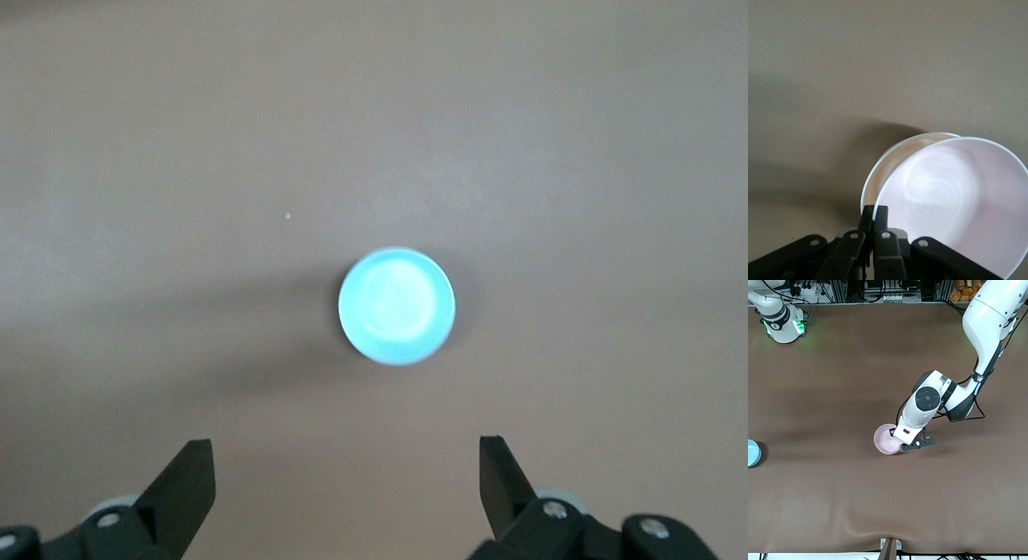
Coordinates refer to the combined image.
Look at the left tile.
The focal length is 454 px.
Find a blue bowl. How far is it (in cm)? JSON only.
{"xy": [398, 307], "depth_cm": 50.8}
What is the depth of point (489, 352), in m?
0.52
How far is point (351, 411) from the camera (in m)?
0.53
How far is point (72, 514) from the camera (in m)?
0.54
